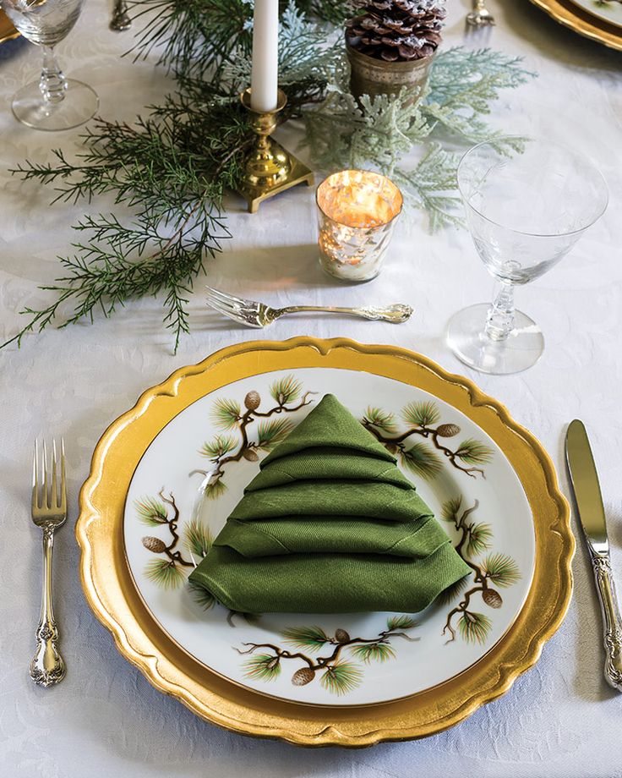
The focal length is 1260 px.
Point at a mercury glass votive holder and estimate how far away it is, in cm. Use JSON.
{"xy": [356, 222], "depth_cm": 102.7}
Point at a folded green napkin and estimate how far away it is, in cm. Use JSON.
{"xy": [330, 529], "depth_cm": 78.9}
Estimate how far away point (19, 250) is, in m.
1.03
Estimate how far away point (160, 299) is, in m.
0.99
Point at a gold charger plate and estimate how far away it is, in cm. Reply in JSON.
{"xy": [282, 713], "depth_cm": 74.9}
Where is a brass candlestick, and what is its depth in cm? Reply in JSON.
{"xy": [269, 159], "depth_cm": 106.8}
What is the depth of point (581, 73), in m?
1.25
